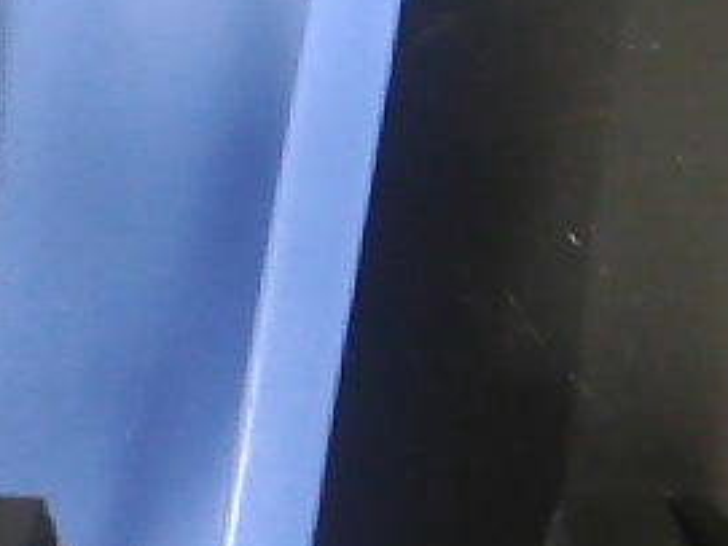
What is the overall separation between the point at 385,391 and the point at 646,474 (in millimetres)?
41

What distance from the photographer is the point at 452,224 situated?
212 millimetres

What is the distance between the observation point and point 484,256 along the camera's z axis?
21.1 cm

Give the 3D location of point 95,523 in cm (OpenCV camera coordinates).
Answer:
(-4.4, 4.1, 22.0)

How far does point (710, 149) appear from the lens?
20.6 centimetres

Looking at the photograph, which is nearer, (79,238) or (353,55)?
(353,55)

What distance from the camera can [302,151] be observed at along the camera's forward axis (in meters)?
0.185

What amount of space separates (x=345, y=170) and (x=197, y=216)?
5.6cm

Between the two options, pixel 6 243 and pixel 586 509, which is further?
pixel 6 243

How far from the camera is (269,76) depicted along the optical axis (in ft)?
0.743

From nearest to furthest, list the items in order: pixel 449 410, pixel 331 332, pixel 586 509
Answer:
1. pixel 586 509
2. pixel 331 332
3. pixel 449 410

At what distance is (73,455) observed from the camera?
22.1cm

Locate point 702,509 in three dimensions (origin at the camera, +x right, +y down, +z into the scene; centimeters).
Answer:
(2.6, 1.8, 10.4)

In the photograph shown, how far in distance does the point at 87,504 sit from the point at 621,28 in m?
0.116

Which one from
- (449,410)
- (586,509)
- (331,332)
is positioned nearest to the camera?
(586,509)

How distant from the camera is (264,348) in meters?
0.176

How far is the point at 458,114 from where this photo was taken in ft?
0.714

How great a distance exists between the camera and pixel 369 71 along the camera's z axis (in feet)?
0.616

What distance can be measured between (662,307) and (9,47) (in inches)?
4.77

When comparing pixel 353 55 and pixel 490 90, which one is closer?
pixel 353 55

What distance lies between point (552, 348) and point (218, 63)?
0.077 metres

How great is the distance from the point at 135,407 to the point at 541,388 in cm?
6.9

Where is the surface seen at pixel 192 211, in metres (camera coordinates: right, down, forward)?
(-0.030, -0.011, 0.233)
